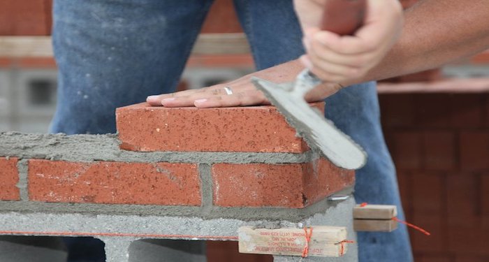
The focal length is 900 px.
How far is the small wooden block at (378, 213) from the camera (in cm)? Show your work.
Edge pixels: (352, 211), (397, 212)
Real span ≈ 10.8 cm
Span in pixels = √((397 − 352)² + (212 − 211)²) = 45 px
Distance = focal length × real span / span in pixels = 900 × 10.8 / 45 = 216.0 cm
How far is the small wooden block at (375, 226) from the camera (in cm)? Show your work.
Edge pixels: (353, 224), (397, 225)
Real span ≈ 10.6 cm
Span in pixels = √((397 − 353)² + (225 − 224)²) = 44 px
Distance = focal length × real span / span in pixels = 900 × 10.6 / 44 = 216.8 cm
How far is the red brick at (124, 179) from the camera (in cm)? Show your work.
Edge pixels: (28, 180), (199, 185)
Real span ≈ 36.8 cm
Span in pixels = √((199 − 28)² + (185 − 180)²) = 171 px
Distance = focal length × real span / span in pixels = 900 × 36.8 / 171 = 193.7 cm
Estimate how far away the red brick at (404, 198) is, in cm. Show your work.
Edge pixels: (403, 170), (407, 220)
Real span ≈ 21.3 cm
Span in pixels = √((407 − 403)² + (220 − 170)²) = 50 px
Distance = focal length × real span / span in pixels = 900 × 21.3 / 50 = 383.4 cm
